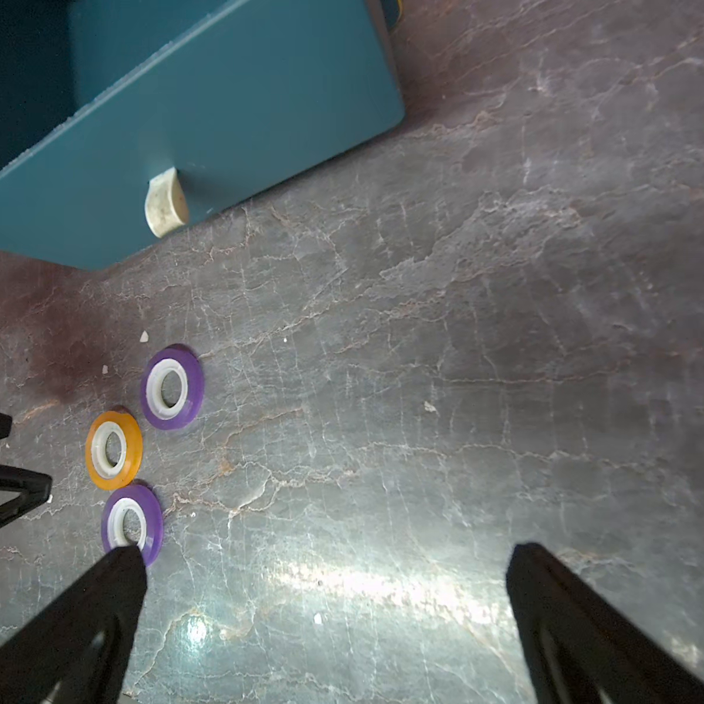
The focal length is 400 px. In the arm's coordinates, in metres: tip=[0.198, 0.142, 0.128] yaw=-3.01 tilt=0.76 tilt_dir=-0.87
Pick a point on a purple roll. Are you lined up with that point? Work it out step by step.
Purple roll: pixel (176, 360)
Spot straight below the gripper: (429, 489)
Error right in the image ≈ -0.171 m
Error up in the image ≈ 0.068 m
Image right, in the arm's axes = (cos(yaw), sin(yaw)) = (cos(-3.01), sin(-3.01)) = (-0.991, -0.131)
Image up, in the arm's axes = (-sin(yaw), cos(yaw)) = (0.131, -0.991)
Move = error right × image right + error up × image up = -0.171 × (-0.991, -0.131) + 0.068 × (0.131, -0.991) = (0.178, -0.045) m
New position = tip + move = (0.198, 0.142) + (0.178, -0.045) = (0.376, 0.097) m
Length of the move = √(0.178² + (-0.045)²) = 0.184 m
Lined up (within 0.02 m)? 0.184 ≥ 0.02, so no
